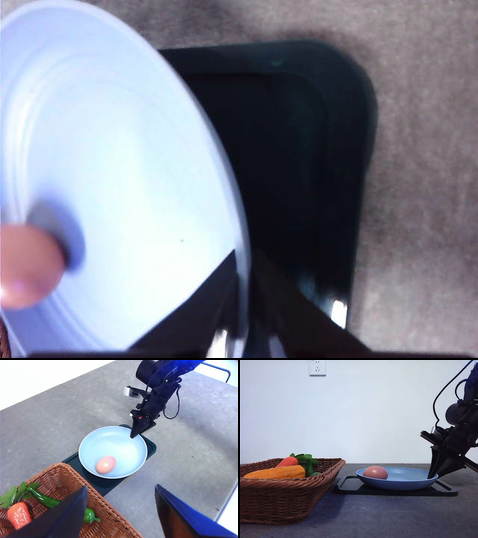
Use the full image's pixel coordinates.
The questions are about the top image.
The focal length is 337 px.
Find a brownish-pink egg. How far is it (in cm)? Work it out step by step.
Position in the image: (26, 265)
Opposite edges: (32, 226), (32, 305)
Size in the image = 305 − 226 = 79 px
Actual size ≈ 4.3 cm
Depth = focal length × actual size / size in the image = 337 × 4.3 / 79 = 18.3 cm
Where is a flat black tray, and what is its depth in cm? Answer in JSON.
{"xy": [299, 149], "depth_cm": 11.3}
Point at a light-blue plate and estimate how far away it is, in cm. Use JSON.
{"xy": [134, 186], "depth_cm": 15.3}
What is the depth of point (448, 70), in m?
0.092
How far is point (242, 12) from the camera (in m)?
0.119
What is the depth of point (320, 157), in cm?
10.9
